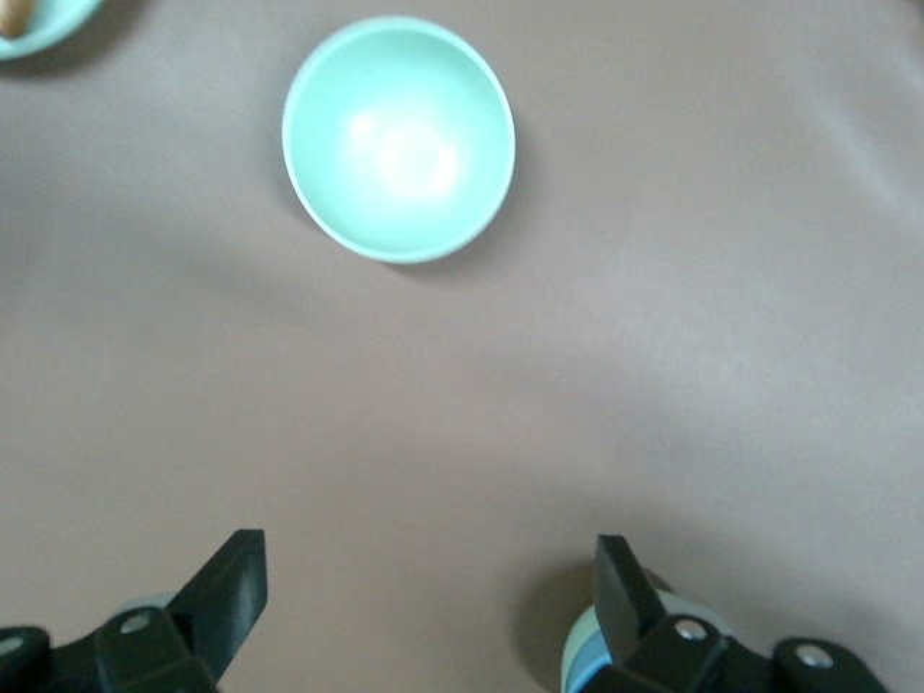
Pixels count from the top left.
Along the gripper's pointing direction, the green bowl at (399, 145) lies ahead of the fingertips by 8.7 inches.
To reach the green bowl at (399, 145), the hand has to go left.
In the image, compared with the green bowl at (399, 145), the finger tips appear lower.
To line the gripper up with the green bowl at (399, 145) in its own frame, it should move 1.4 inches left and 7.1 inches up.
